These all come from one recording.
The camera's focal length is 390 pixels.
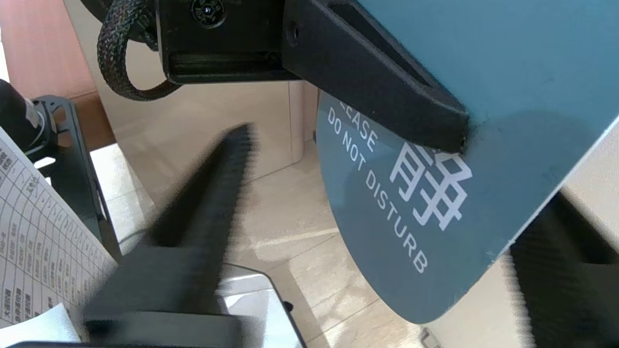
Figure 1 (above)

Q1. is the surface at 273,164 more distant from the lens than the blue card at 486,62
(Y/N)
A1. Y

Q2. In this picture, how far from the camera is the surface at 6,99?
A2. 429 mm

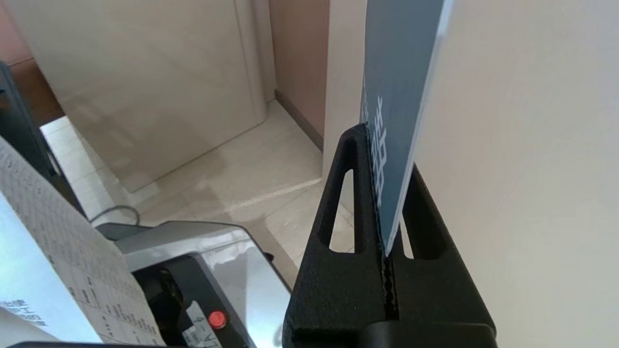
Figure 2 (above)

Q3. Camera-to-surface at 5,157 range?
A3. 295 mm

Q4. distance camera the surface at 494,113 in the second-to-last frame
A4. 79 mm

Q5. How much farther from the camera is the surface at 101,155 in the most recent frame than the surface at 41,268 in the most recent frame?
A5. 701 mm

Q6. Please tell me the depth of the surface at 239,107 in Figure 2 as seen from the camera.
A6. 1055 mm

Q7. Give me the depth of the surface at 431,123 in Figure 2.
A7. 523 mm

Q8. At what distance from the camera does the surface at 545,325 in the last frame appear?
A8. 581 mm

